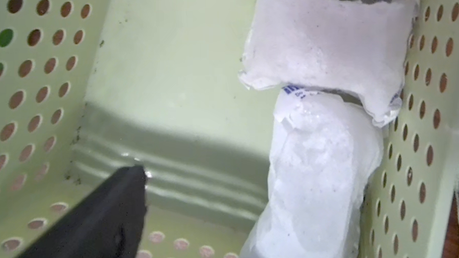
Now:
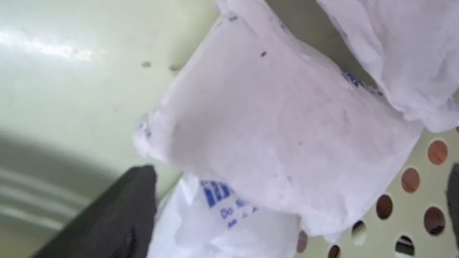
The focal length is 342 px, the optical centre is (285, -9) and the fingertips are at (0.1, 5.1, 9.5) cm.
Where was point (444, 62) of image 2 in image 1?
out of view
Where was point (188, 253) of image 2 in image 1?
[285, 131]
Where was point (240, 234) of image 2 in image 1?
[312, 104]
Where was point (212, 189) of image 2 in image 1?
[288, 88]
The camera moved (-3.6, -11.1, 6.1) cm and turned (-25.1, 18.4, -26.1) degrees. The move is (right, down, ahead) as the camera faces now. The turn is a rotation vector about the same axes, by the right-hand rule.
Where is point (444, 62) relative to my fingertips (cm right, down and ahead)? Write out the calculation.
Match in image 1: out of view, so can't triangulate
Depth ≈ 11.7 cm
Right of the camera = (x − centre x) × depth / focal length = (444 − 285) × 11.7 / 342 = 5.4 cm
Down from the camera = (y − centre y) × depth / focal length = (62 − (-9)) × 11.7 / 342 = 2.4 cm
Offset = (right, down, depth) − fingertips = (5.4, 2.4, 11.7) − (0.1, 5.1, 9.5) = (5.3, -2.7, 2.2) cm
Would closing now pinch that exact spot? no
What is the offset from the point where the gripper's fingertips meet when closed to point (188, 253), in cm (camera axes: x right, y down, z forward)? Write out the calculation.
Match in image 1: (285, 131)
Lens distortion: small
Corrected for the turn = (285, 131) rotated by (25.1, -18.4, 26.1) degrees = (148, -58)
Parallax in y = -58 − 253 = -311 px
Pixels from centre = -58 − (-9) = -49 px
Depth = (focal length × move down − pixels from centre × move ahead) / parallax = (342 × (-11.1) − (-49) × 6.1) / (-311) = (-3796.2 − (-298.9)) / (-311) = -3497.3 / (-311) = 11.2 cm
Right of the camera ≈ -3.2 cm
Down from the camera ≈ 8.0 cm
Offset = (right, down, depth) − fingertips = (-3.2, 8.0, 11.2) − (0.1, 5.1, 9.5) = (-3.3, 2.9, 1.7) cm
Would closing now pinch that exact spot? no
